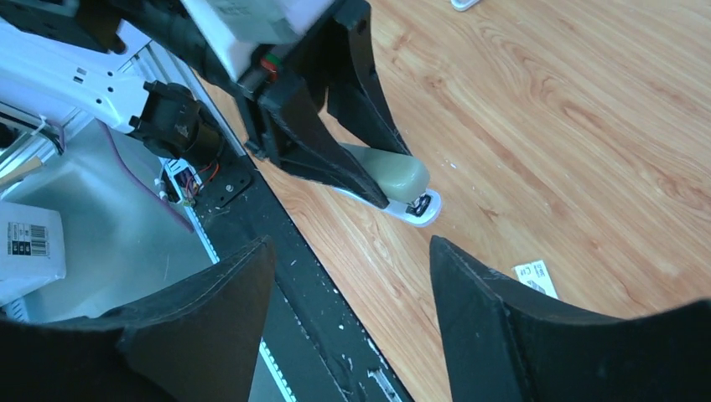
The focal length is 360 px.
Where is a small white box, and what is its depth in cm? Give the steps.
Pixel: (33, 264)
Edge pixels: (33, 207), (33, 291)
Span in the image = 291 - 207 = 84 px
Real span ≈ 13.6 cm
Distance from the camera = focal length × real span / span in the image = 360 × 13.6 / 84 = 58.3 cm
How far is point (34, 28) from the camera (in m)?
0.216
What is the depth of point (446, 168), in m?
0.457
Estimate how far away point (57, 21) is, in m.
0.200
